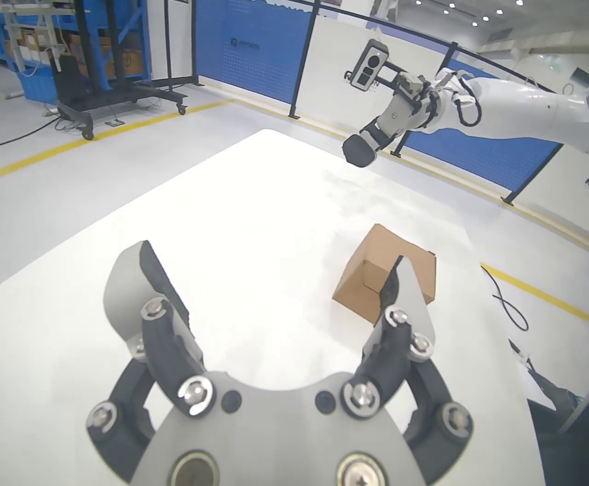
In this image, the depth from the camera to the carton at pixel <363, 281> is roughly twenty-four centimetres.
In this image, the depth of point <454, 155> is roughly two hundred fifty-six centimetres.
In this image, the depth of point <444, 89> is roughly thirty-three centimetres.
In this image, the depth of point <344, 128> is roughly two hundred eighty-two centimetres.
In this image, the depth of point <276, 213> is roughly thirty-eight centimetres.
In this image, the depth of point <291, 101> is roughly two hundred eighty-one centimetres.
